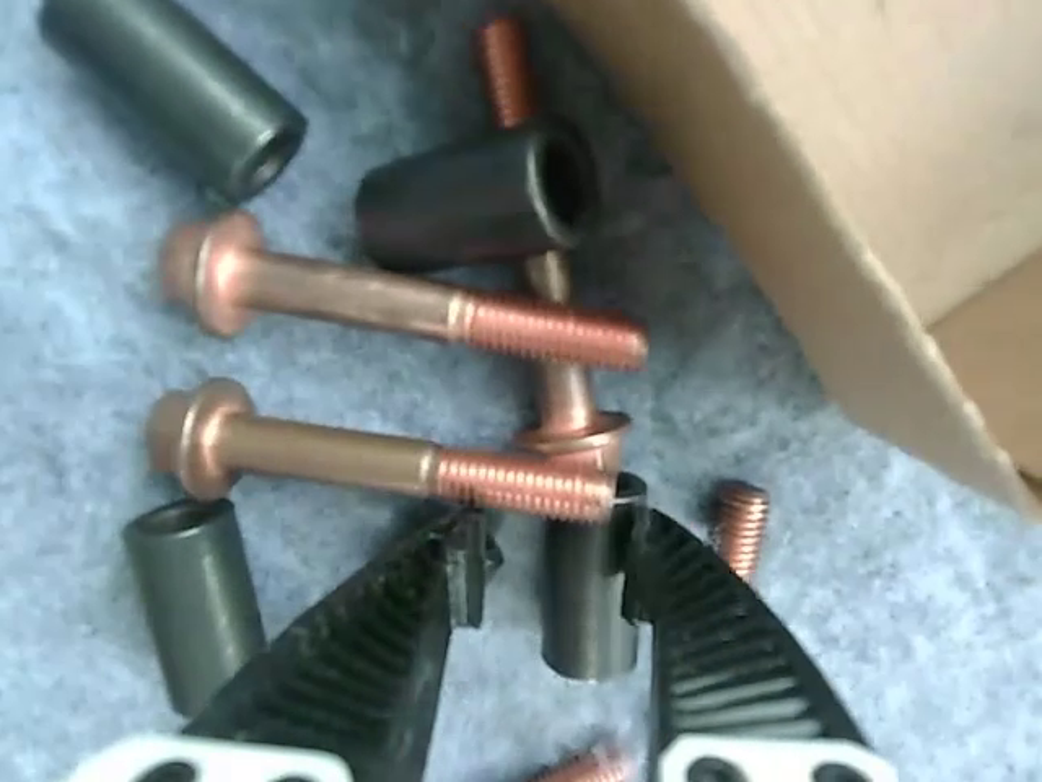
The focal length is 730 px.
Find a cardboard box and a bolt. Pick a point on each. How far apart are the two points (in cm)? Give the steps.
Cardboard box: pixel (855, 137), depth ≈ 12.4 cm
Bolt: pixel (207, 435), depth ≈ 11.7 cm
Difference across the image ≈ 11.7 cm
Depth difference = 12.4 - 11.7 = 0.7 cm
Total distance = √(difference across the image² + depth difference²) = √(11.7² + 0.7²) = 11.7 cm
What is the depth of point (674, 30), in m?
0.078
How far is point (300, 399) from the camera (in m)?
0.130
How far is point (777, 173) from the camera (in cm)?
8.2
